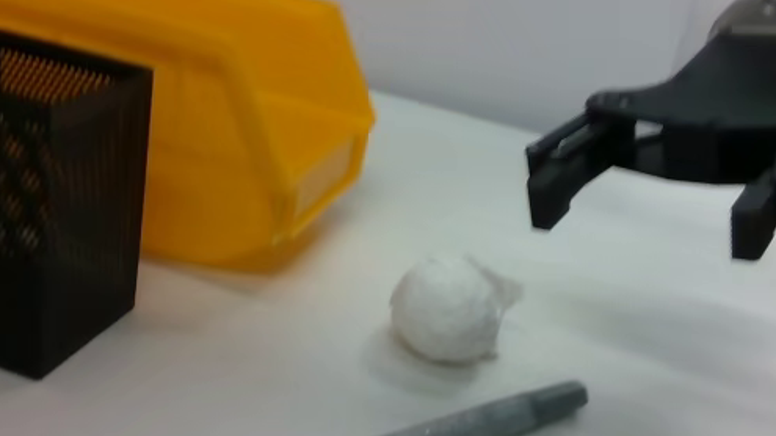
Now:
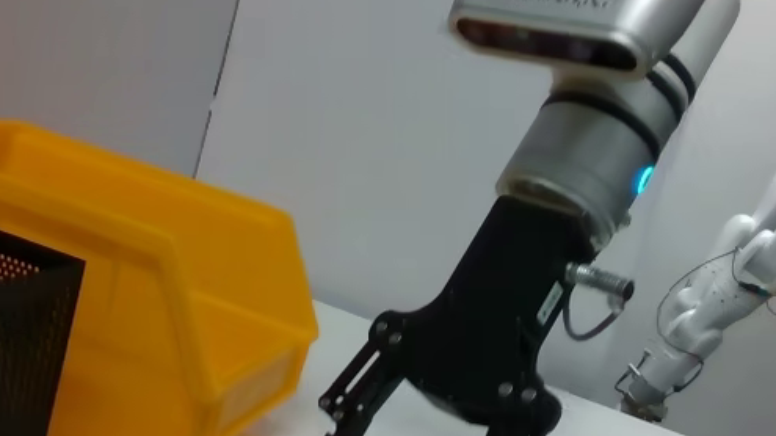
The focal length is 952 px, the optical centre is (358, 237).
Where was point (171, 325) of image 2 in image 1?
[239, 122]
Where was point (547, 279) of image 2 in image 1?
moved
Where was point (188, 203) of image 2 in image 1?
[234, 0]
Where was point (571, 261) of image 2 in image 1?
moved
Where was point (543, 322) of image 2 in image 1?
moved
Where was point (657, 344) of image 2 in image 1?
hidden
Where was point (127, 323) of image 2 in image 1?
[197, 125]
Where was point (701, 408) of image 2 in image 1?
hidden
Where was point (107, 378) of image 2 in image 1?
[185, 178]
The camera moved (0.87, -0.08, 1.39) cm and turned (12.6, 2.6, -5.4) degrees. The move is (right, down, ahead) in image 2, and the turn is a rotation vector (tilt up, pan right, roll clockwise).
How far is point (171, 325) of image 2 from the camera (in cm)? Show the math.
In image 1: (239, 122)
Lens distortion: small
With the camera's turn undone = (239, 122) rotated by (-12.6, -2.6, 5.4) degrees = (197, 319)
Shift in x = 197 - 171 = 26 px
Pixels from centre = 197 - 358 = -161 px
Depth = (focal length * move right - pixels from centre * move ahead) / shift = (952 * 0.87 - (-161) * 1.39) / 26 = (828.24 - (-223.79)) / 26 = 1052.03 / 26 = 40.5 cm
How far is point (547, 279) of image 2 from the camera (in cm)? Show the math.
In image 1: it moved, so can't triangulate
Depth ≈ 39.2 cm
